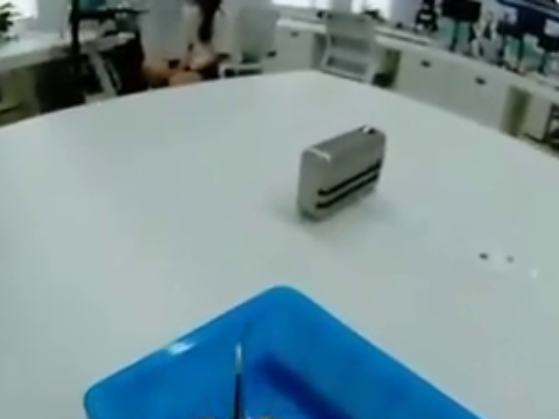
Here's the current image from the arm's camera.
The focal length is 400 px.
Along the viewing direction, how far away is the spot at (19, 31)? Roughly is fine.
Roughly 3.2 m
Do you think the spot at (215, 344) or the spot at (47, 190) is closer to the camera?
The spot at (215, 344)
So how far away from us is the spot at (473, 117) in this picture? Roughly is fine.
Roughly 2.3 m
